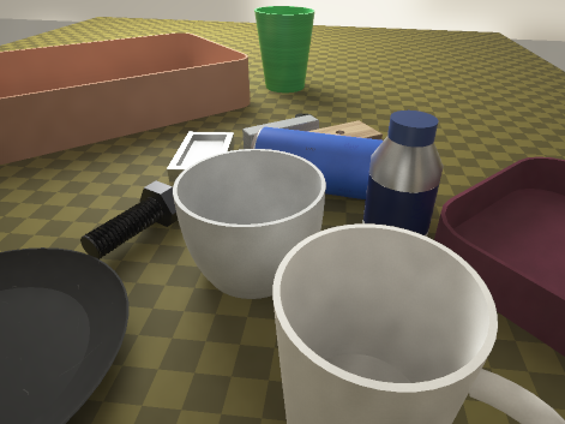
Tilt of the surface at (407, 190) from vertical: 1 degree
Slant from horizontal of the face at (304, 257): 87 degrees
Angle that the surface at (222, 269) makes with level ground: 81 degrees
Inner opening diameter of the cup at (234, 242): 8.9 centimetres
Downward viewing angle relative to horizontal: 35 degrees
